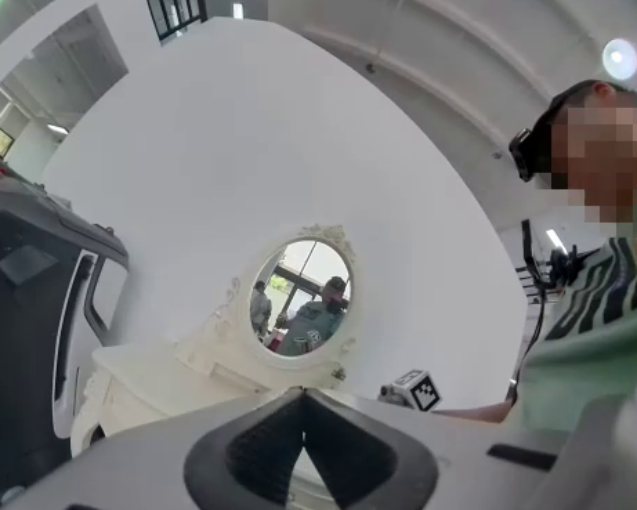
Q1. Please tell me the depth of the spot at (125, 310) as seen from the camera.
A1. ~73.4 cm

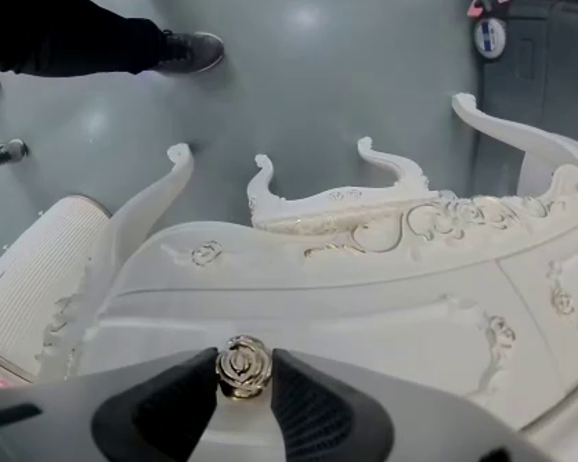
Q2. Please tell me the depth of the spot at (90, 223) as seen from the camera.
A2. ~59.2 cm

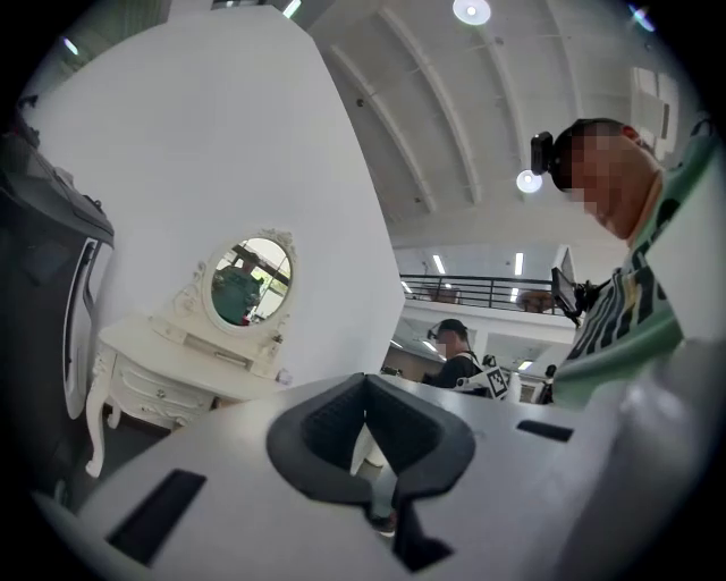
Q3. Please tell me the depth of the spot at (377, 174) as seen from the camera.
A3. ~494.2 cm

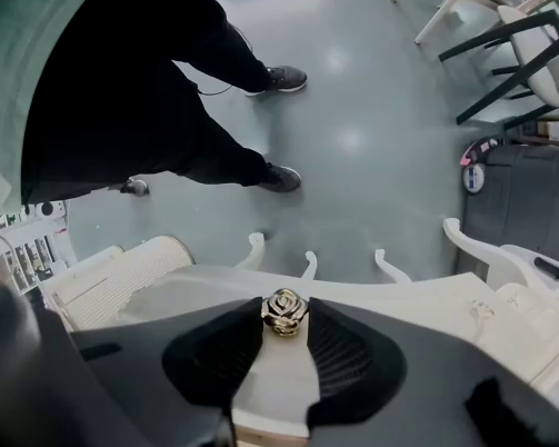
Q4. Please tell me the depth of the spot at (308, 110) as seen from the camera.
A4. ~61.8 cm

